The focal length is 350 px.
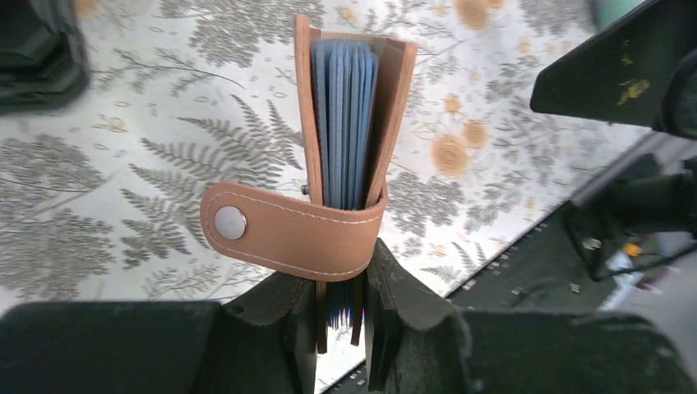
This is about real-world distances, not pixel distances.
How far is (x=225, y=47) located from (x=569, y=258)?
398 millimetres

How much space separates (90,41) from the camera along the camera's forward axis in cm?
24.0

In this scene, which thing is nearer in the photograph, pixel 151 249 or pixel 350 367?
pixel 151 249

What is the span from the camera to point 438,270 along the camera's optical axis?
320 millimetres

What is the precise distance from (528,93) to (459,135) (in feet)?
0.383

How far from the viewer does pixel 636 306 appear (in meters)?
0.414

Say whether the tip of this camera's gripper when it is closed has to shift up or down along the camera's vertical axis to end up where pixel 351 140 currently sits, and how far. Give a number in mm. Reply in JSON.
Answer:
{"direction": "up", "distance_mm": 34}

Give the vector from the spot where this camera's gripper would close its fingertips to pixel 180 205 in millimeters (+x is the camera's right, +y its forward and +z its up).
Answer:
(-117, 98, 15)

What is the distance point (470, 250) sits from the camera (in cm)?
33.7

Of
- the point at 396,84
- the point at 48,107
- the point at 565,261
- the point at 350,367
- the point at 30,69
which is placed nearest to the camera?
the point at 396,84

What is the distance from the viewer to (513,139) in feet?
1.241

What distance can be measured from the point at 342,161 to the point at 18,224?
23.4cm

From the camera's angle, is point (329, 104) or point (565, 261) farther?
point (565, 261)

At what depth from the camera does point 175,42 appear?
26.1 centimetres

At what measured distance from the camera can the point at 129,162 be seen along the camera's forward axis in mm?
239

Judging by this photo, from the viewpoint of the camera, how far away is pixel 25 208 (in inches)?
8.44

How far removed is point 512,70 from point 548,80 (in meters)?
0.322

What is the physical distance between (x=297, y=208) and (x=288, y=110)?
8.48 inches

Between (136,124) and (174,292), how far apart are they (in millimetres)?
119

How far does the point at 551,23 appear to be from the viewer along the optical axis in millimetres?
429

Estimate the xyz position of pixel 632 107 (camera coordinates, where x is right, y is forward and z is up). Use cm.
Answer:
(9.3, 11.5, 3.1)

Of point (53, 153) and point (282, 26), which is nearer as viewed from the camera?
point (53, 153)

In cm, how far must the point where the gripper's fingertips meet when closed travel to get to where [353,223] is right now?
6.1

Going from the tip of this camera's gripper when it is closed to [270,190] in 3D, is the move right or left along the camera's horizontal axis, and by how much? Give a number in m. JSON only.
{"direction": "left", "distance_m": 0.059}

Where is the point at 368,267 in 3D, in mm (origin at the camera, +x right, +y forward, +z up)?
(5, 105, -20)

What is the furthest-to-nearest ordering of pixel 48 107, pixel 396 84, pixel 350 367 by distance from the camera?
pixel 350 367 → pixel 48 107 → pixel 396 84

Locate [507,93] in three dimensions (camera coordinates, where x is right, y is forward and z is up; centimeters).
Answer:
(17.2, 38.4, 11.7)
